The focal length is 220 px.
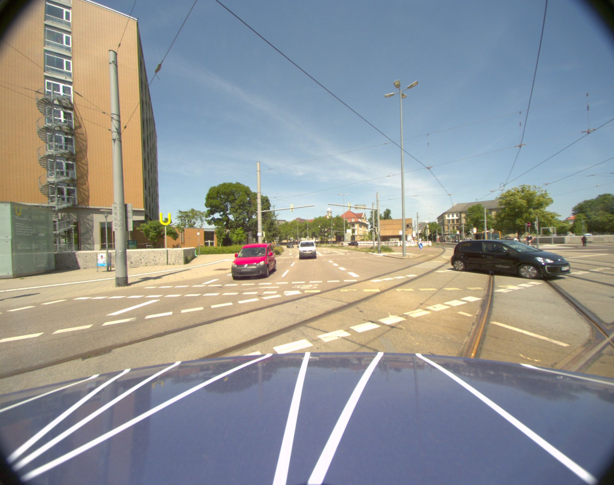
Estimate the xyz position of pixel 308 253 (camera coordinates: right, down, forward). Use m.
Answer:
(-0.01, 0.93, 22.35)

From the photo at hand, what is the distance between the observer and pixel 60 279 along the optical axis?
12200mm

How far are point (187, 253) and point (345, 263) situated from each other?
14.0 metres

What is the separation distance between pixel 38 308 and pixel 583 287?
17169mm

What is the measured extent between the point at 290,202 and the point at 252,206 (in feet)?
135

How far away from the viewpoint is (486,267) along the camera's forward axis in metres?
8.94

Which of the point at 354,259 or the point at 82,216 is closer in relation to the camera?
the point at 354,259

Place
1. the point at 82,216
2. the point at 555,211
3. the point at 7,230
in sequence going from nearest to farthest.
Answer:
1. the point at 7,230
2. the point at 82,216
3. the point at 555,211

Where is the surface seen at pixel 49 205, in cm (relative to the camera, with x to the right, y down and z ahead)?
(-3547, -536, 2954)

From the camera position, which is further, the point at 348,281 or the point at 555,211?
the point at 555,211

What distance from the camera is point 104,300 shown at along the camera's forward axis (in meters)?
7.74

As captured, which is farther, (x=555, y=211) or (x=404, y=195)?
(x=555, y=211)

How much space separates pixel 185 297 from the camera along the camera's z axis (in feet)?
25.0

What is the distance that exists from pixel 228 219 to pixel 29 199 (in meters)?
37.1

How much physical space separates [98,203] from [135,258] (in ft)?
79.0

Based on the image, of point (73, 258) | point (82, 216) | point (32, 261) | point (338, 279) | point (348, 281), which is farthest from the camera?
point (82, 216)

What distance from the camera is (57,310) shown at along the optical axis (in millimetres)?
6605

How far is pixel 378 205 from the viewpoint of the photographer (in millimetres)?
25620

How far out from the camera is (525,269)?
7892mm

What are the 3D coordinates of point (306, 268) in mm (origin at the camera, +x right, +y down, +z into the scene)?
(-91, 1708, 15613)

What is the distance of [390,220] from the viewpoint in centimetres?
6353

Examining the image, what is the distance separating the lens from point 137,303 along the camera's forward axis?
7059mm

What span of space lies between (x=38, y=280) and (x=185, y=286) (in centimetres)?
950
